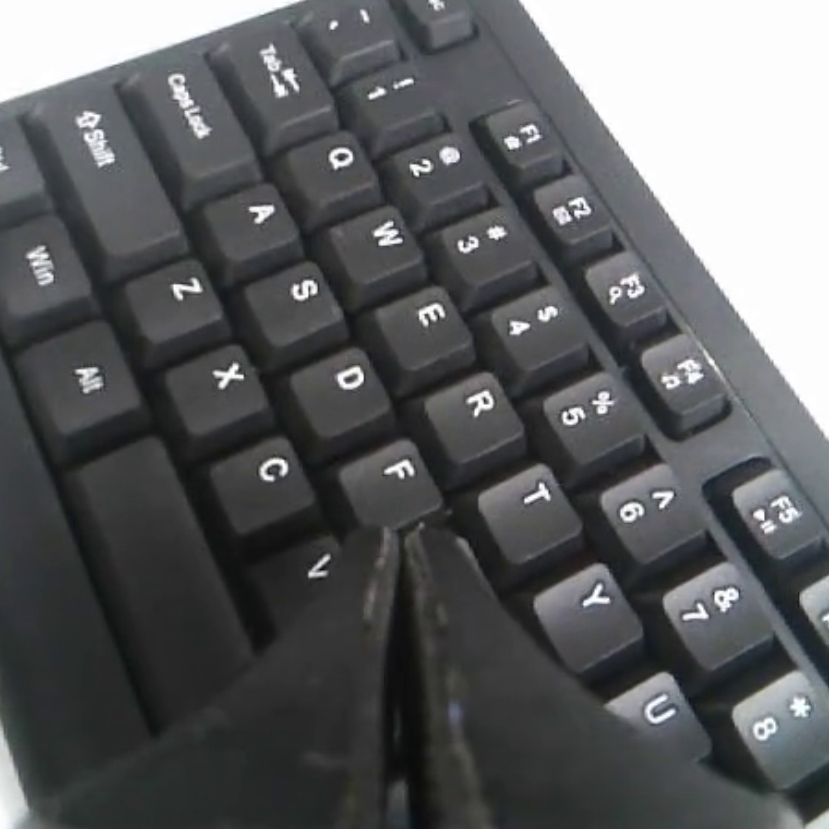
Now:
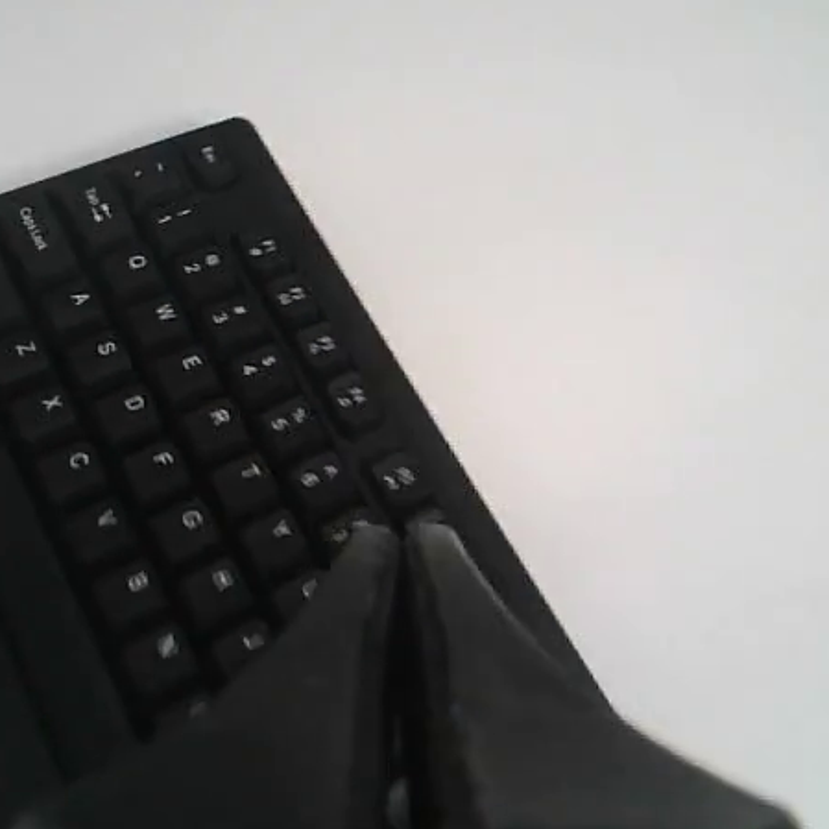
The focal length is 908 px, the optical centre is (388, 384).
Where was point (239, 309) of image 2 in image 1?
[495, 231]
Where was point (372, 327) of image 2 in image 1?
[696, 262]
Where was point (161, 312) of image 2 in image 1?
[380, 235]
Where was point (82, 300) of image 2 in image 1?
[264, 214]
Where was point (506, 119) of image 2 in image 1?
out of view
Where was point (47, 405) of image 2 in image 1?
[221, 378]
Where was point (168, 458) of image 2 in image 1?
[407, 469]
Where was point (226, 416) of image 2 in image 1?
[489, 401]
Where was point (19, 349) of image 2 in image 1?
[176, 290]
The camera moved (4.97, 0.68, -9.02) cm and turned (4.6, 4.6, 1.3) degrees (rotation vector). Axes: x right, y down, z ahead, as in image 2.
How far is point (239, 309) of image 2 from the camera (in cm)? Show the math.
In image 1: (495, 231)
Lens distortion: small
Corrected for the turn = (495, 231) rotated by (-4.6, -4.6, -1.3) degrees = (418, 304)
Disparity in x = 418 − 239 = 179 px
Pixels from centre = 418 − 388 = 30 px
Depth = (focal length × move right − pixels from centre × move ahead) / disparity = (908 × 4.97 − 30 × (-9.02)) / 179 = (4512.76 − (-270.6)) / 179 = 4783.36 / 179 = 26.7 cm
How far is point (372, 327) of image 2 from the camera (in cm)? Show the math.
In image 1: (696, 262)
Lens distortion: small
Corrected for the turn = (696, 262) rotated by (-4.6, -4.6, -1.3) degrees = (613, 332)
Disparity in x = 613 − 372 = 241 px
Pixels from centre = 613 − 388 = 225 px
Depth = (focal length × move right − pixels from centre × move ahead) / disparity = (908 × 4.97 − 225 × (-9.02)) / 241 = (4512.76 − (-2029.5)) / 241 = 6542.26 / 241 = 27.1 cm
